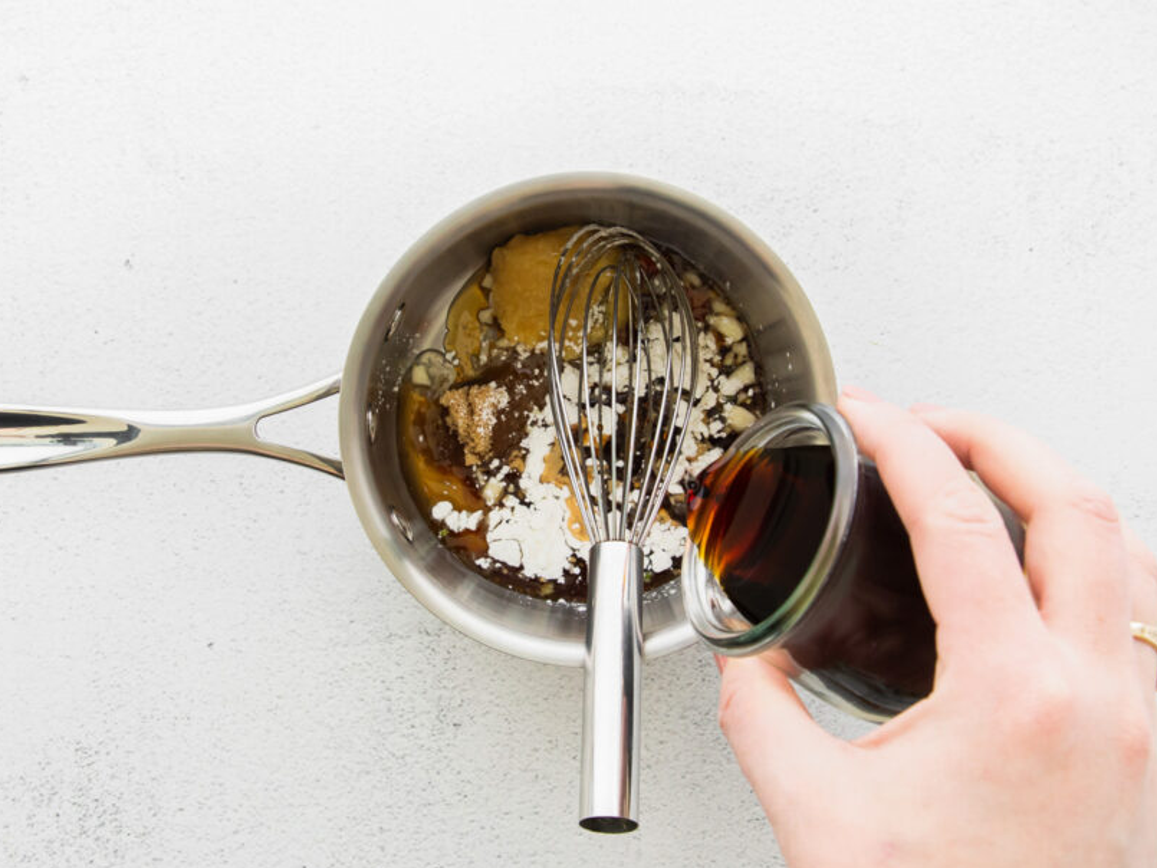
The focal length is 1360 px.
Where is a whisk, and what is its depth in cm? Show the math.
Position in the image: (615, 464)
Endpoints: (610, 832), (620, 227)
Size in pixels = sqrt((620 - 610)^2 + (832 - 227)^2) = 605 px
Physical size ≈ 21.4 cm
Depth = focal length * physical size / size in pixels = 1360 * 21.4 / 605 = 48.1 cm
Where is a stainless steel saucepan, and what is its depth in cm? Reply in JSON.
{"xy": [378, 382], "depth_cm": 47.2}
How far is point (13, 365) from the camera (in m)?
0.53
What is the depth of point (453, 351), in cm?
49.9
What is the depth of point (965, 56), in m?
0.53
